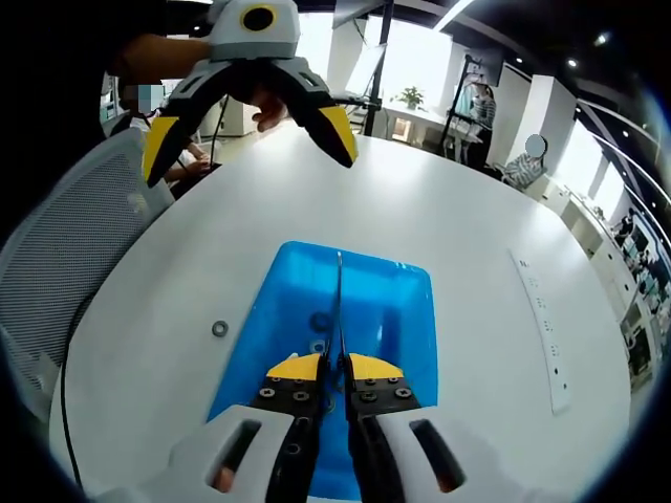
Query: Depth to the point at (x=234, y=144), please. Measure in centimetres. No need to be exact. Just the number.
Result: 254
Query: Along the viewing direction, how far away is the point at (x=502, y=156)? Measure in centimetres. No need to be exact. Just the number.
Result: 282
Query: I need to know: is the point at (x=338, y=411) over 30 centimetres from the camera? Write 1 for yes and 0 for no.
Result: 0
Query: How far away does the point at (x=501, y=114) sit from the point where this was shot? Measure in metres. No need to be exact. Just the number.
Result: 2.36
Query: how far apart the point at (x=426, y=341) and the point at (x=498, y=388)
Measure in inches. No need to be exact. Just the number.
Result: 5
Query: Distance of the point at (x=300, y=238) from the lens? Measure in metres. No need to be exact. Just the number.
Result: 0.26
